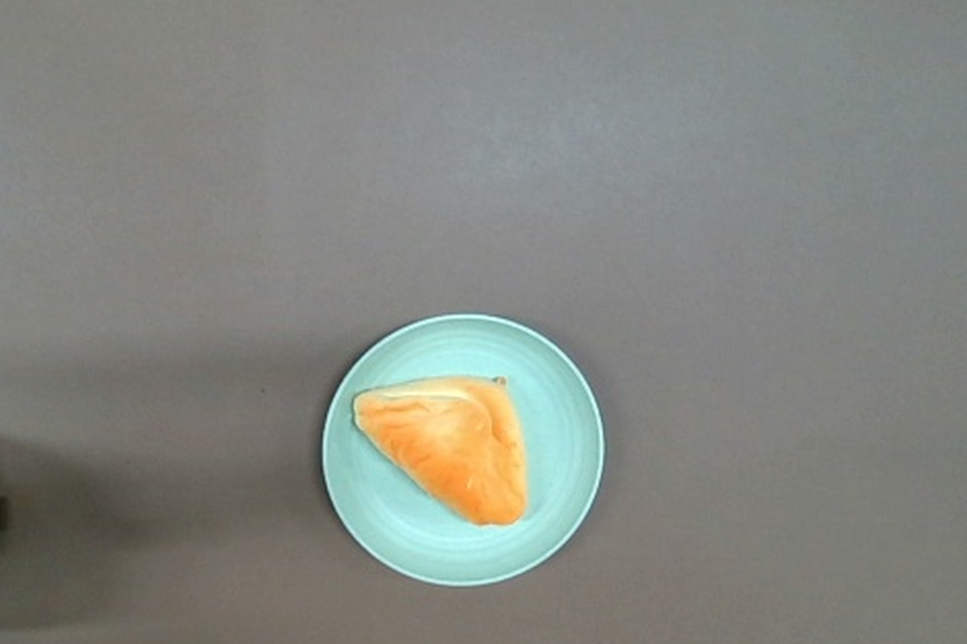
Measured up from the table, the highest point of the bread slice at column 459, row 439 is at 48 mm.
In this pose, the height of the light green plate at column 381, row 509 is 17 mm.
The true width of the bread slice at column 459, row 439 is 102 mm.
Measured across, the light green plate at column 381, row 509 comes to 202 mm.
